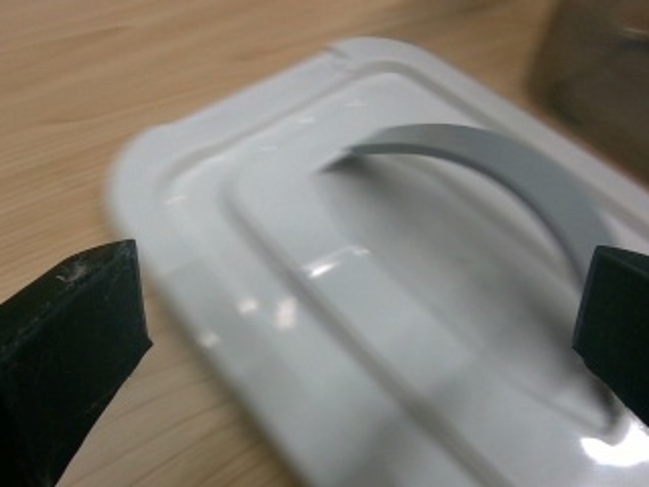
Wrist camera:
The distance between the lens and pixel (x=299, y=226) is 168 millimetres.
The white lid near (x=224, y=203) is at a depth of 170 millimetres.
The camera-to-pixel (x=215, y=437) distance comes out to 125 millimetres.
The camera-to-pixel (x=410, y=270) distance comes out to 161 millimetres.
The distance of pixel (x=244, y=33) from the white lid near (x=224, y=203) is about 117 millimetres.
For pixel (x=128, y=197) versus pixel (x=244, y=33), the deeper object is pixel (x=244, y=33).
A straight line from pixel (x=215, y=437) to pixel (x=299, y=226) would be 78 millimetres long.
